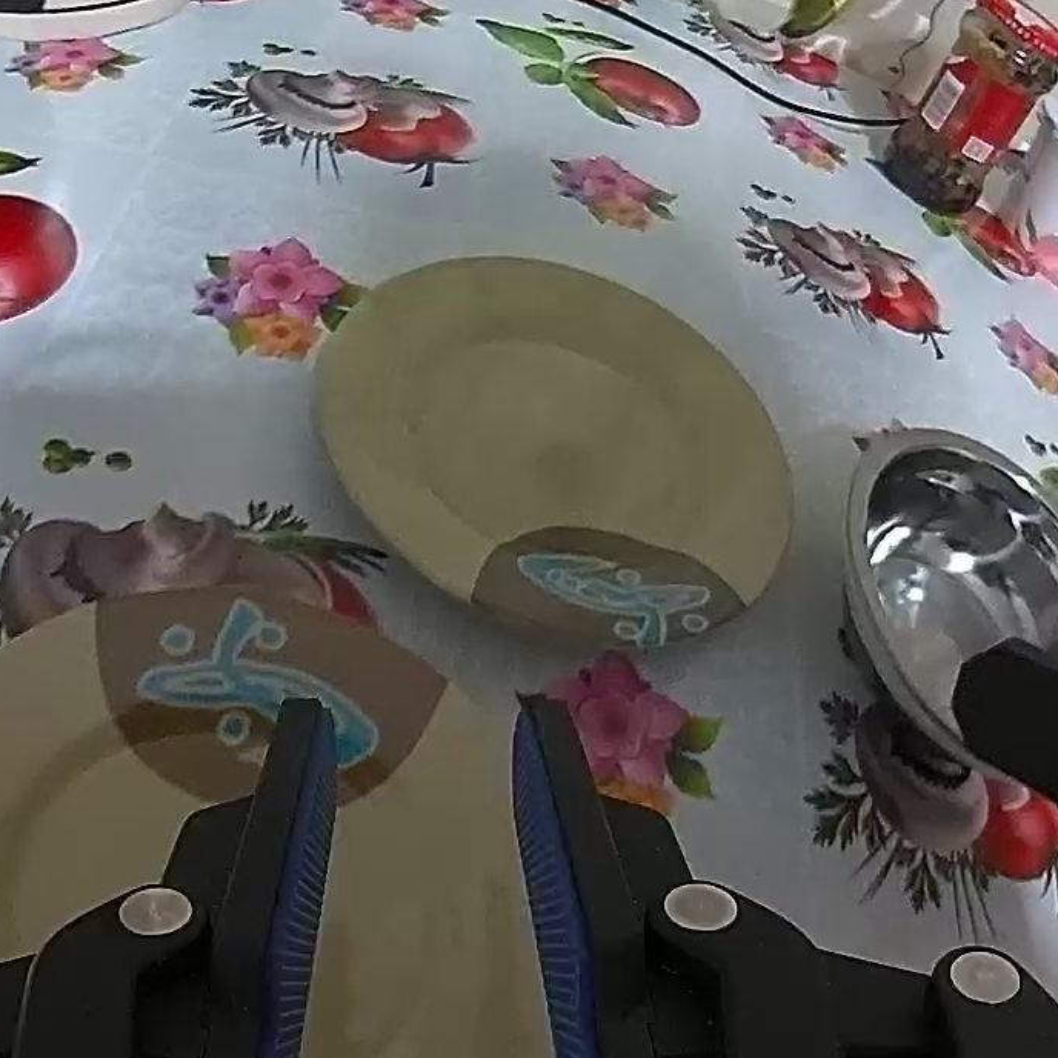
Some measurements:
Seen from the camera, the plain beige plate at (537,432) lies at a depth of 29 centimetres.
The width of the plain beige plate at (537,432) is 15 centimetres.
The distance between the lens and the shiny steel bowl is 29 centimetres.
